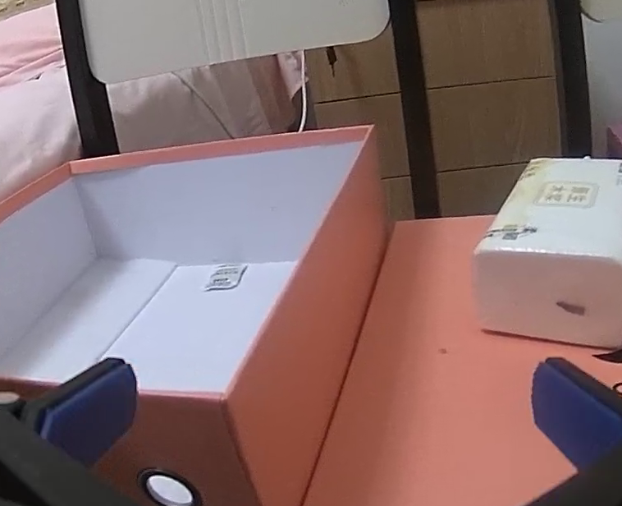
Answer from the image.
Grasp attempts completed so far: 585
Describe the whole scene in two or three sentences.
An open salmon-coloured box with a white interior sits beside a flat surface of the same colour, on which a plastic-wrapped white package rests. A small printed packet lies inside the box, and the gripper's blue pads show at the lower edges. Behind them are a chair, pink bedding and a piece of wooden furniture with drawers.
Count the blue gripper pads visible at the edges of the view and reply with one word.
Two
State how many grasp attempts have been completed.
585 grasp attempts
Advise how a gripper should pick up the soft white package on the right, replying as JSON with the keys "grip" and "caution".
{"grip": "close gently on two opposite sides", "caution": "avoid squeezing hard, as the soft wrapping can crush or tear"}
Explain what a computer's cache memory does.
Cache memory keeps frequently used data close to the processor so it can be reached faster than from main memory.
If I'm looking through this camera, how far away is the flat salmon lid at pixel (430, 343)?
Approximately 34.5 centimeters.
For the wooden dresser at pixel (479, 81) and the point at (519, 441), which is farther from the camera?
The wooden dresser at pixel (479, 81).
